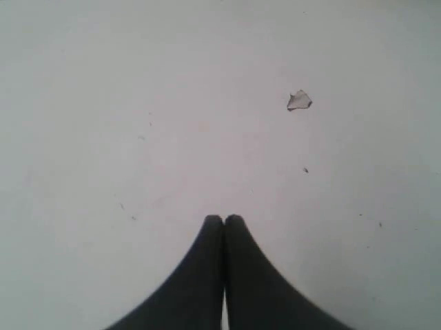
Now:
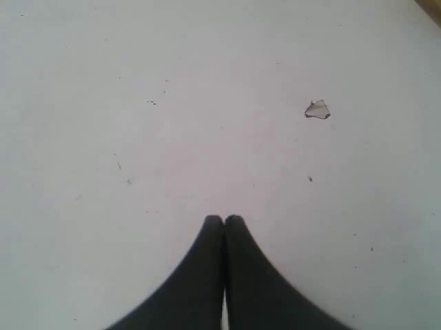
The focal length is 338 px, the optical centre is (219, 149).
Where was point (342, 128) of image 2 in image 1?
[327, 113]
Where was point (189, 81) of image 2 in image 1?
[171, 106]
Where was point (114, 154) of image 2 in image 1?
[115, 195]
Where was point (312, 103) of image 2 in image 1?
[292, 95]
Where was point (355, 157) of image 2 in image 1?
[344, 138]
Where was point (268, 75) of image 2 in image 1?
[244, 80]
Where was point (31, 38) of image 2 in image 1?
[21, 106]
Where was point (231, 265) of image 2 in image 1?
on the gripper
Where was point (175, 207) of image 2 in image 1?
[180, 231]
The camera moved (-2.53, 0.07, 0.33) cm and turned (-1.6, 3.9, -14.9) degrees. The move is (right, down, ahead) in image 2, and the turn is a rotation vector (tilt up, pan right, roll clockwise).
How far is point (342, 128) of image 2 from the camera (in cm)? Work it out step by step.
Match in image 1: (327, 113)
Lens distortion: small
Without the rotation = (327, 113) rotated by (1.6, -3.9, 14.9) degrees = (309, 130)
Shift in x = 309 - 342 = -33 px
Pixels from centre = 309 - 219 = 90 px
Depth = (focal length × move right - pixels from centre × move ahead) / shift = (338 × (-2.53) - 90 × 0.33) / (-33) = (-855.14 - 29.7) / (-33) = -884.84 / (-33) = 26.8 cm
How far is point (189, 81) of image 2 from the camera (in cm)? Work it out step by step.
Match in image 1: (171, 106)
Lens distortion: small
Without the rotation = (171, 106) rotated by (1.6, -3.9, 14.9) degrees = (161, 82)
Shift in x = 161 - 189 = -28 px
Pixels from centre = 161 - 219 = -58 px
Depth = (focal length × move right - pixels from centre × move ahead) / shift = (338 × (-2.53) - (-58) × 0.33) / (-28) = (-855.14 - (-19.14)) / (-28) = -836 / (-28) = 29.9 cm
